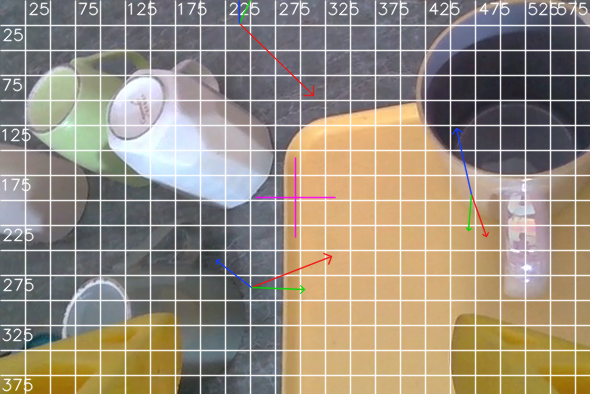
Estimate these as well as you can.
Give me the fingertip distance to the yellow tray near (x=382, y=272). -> Measured at the fingertips, my distance to the yellow tray near (x=382, y=272) is 0.226 meters.
